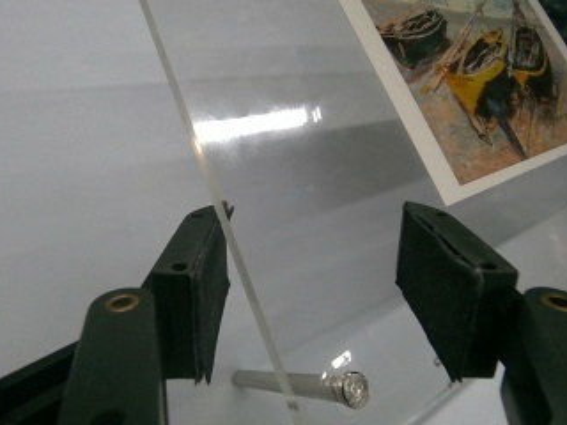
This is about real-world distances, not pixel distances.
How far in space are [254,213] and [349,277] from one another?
0.055 m

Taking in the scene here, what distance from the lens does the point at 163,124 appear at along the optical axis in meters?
0.217

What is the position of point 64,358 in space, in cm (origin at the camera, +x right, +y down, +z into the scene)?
(-3.5, 2.4, 6.1)

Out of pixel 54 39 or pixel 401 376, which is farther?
pixel 54 39

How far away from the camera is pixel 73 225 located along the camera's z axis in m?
0.161

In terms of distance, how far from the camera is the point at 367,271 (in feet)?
0.628

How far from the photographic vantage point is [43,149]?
0.180 metres

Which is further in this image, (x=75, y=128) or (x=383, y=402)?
(x=75, y=128)

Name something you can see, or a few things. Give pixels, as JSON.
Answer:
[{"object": "small metal pin", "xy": [314, 388]}]

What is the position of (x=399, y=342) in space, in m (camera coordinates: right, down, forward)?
(0.052, 0.059, 0.175)

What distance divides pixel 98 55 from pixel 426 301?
0.242 m

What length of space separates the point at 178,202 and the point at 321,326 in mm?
89

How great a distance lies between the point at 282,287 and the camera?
0.555 feet

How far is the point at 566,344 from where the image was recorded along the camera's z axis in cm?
5.8

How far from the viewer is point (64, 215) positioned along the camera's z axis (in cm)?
16.3

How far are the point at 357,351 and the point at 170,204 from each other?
108 mm

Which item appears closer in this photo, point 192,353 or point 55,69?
point 192,353

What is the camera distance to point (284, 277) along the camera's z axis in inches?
6.79
